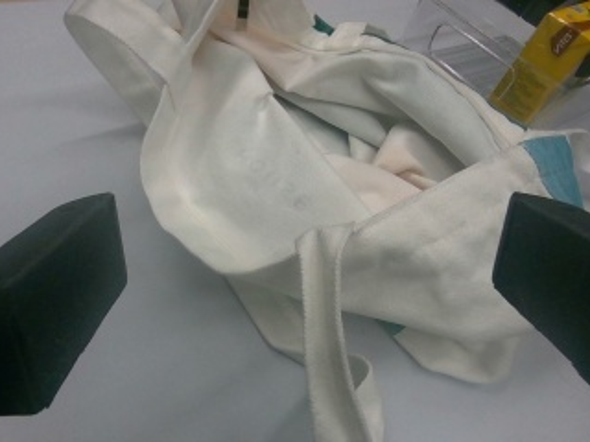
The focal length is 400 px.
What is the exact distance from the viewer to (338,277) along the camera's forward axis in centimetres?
14.6

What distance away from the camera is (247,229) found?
21.6 centimetres

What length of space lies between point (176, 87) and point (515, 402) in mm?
259

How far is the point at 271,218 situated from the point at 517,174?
13.0 cm

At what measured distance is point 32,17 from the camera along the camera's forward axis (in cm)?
33.2

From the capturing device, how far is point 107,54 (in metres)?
0.242

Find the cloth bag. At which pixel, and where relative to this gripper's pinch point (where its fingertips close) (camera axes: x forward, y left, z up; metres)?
(325,185), offset (0.114, -0.015, 0.015)

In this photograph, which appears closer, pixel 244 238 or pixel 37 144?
pixel 244 238

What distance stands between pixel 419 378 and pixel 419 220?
0.097 metres

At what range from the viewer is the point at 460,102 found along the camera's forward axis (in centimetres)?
28.7

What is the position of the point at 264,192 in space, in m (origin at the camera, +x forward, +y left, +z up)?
(0.219, 0.017, 0.016)

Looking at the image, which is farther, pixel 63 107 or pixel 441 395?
pixel 63 107

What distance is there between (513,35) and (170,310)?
1.918ft

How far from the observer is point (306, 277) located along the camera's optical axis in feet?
0.491

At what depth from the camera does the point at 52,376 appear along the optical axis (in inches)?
2.50

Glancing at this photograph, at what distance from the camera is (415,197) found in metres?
0.183

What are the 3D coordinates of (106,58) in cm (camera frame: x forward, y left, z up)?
(24.3, 11.7, 10.1)

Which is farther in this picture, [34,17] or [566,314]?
[34,17]
